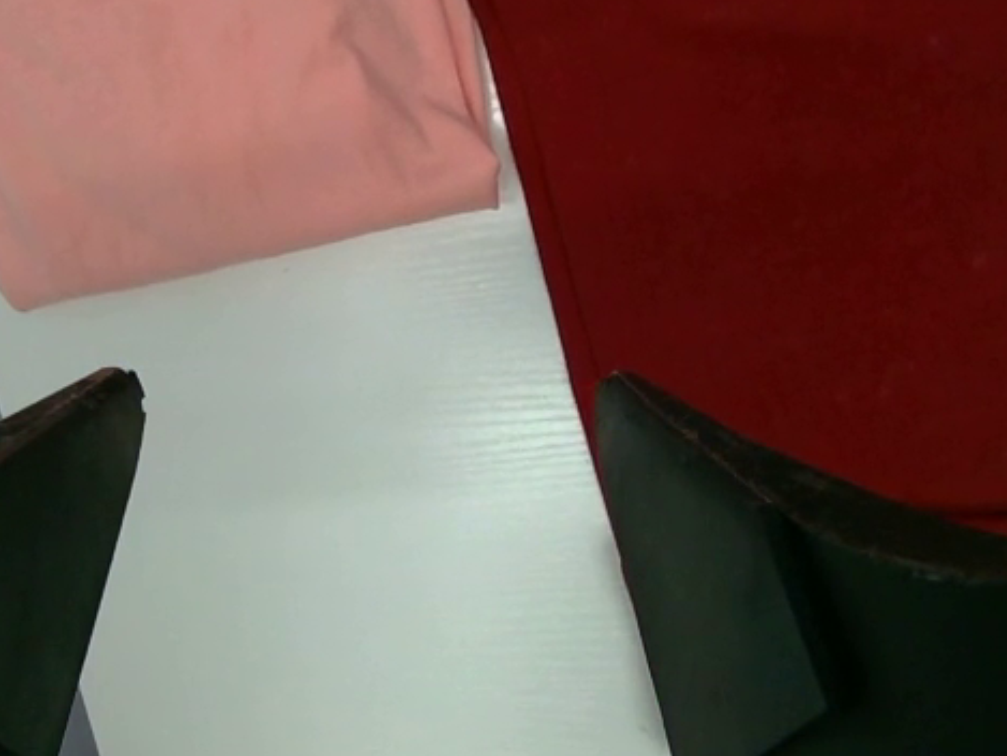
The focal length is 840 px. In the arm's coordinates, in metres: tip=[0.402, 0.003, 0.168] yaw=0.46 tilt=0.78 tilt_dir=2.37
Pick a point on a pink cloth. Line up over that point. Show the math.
Pink cloth: at (134, 7)
Going straight down, the gripper lands at: (519, 265)
Error right in the image ≈ -0.119 m
Error up in the image ≈ 0.087 m
Image right, in the arm's axes = (cos(yaw), sin(yaw)) = (cos(0.46), sin(0.46)) = (0.896, 0.444)
Image up, in the arm's axes = (-sin(yaw), cos(yaw)) = (-0.444, 0.896)
Move = error right * image right + error up * image up = -0.119 * (0.896, 0.444) + 0.087 * (-0.444, 0.896) = (-0.145, 0.025) m
Goal = tip + move = (0.402, 0.003) + (-0.145, 0.025) = (0.257, 0.028) m
Distance to move = sqrt((-0.145)^2 + 0.025^2) = 0.147 m
Lined up before the move (within 0.02 m)? 0.147 >= 0.02, so no
